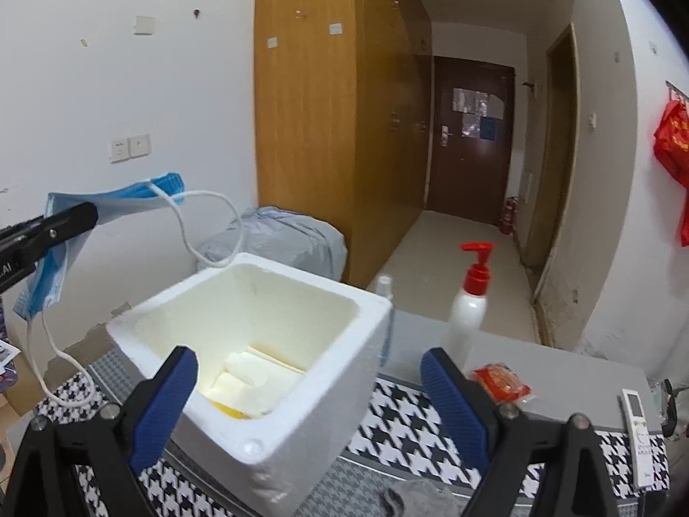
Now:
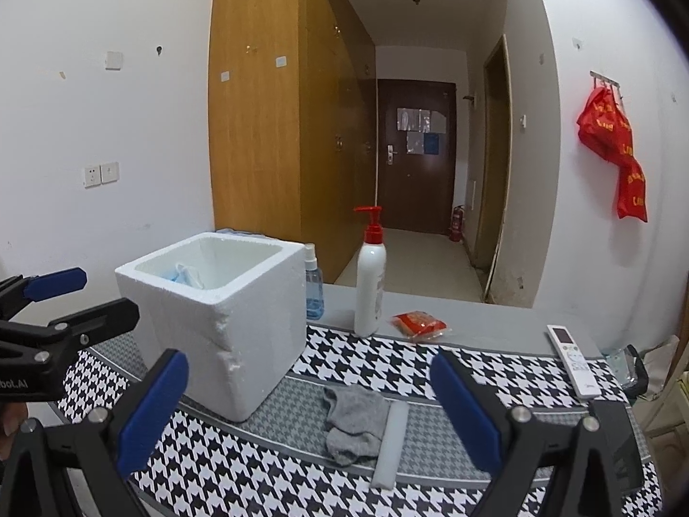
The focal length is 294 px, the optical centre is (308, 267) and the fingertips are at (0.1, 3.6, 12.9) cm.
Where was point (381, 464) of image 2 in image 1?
out of view
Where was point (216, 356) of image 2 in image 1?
[257, 493]
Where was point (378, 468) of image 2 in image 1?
out of view
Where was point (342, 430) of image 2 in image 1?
out of view
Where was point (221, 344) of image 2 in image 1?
[262, 485]
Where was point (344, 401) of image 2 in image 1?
[412, 509]
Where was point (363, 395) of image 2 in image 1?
[433, 499]
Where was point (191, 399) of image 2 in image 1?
[218, 482]
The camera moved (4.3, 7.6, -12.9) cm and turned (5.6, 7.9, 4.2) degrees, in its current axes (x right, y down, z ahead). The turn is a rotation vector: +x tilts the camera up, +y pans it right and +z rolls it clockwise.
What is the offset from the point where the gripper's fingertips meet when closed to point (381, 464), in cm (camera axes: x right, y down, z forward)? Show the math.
Match in image 1: out of view, so can't triangulate
Depth by eye ≈ 22.7 cm
Right of the camera ≈ 6.9 cm
Down from the camera ≈ 18.8 cm
From the fingertips = (right, down, depth) - fingertips = (6.9, 18.8, 22.7) - (0.1, 3.6, 12.9) = (6.8, 15.2, 9.8) cm
Is that point where the fingertips would close? no
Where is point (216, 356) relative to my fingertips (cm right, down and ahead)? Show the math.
Match in image 1: (257, 493)
Lens distortion: too large to triangulate
Depth by eye ≈ 25.3 cm
Right of the camera ≈ -8.4 cm
Down from the camera ≈ 8.1 cm
From the fingertips = (right, down, depth) - fingertips = (-8.4, 8.1, 25.3) - (0.1, 3.6, 12.9) = (-8.5, 4.5, 12.4) cm
Is that point where the fingertips would close? no
